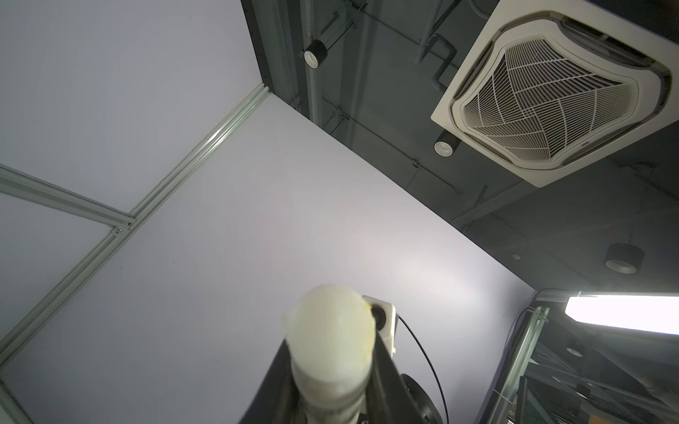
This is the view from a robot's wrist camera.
### Could you tell me the width of the small translucent white cap at (329,323) in centimetres?
2.5 cm

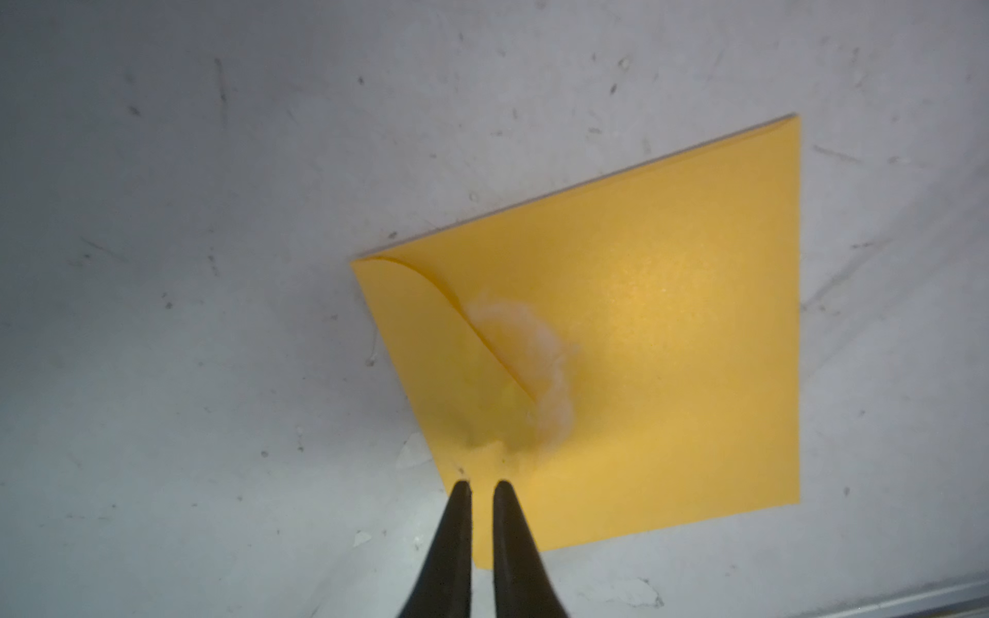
### Could you tell me the width of the yellow envelope in centimetres?
11.0 cm

